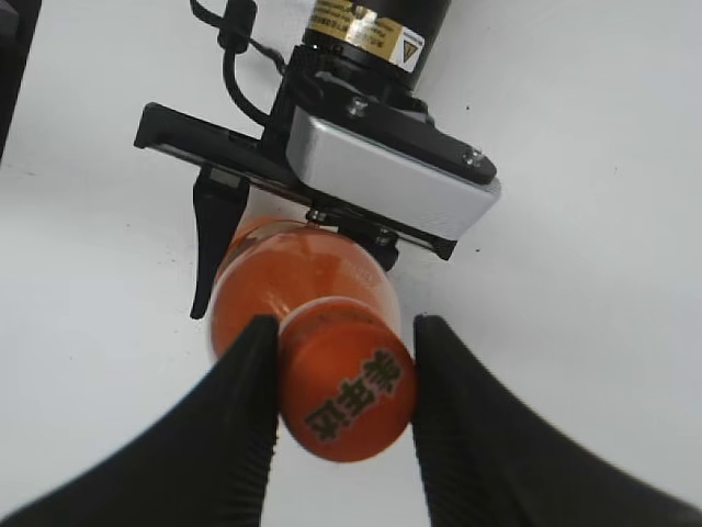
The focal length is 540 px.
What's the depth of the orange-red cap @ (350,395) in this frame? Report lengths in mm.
103 mm
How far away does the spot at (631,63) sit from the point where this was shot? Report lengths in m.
0.392 m
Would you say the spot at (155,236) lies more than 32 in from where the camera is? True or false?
False
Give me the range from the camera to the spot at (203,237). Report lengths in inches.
9.9 in
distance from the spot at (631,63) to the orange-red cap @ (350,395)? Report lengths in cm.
38.6 cm
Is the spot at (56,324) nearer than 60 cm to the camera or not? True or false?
True
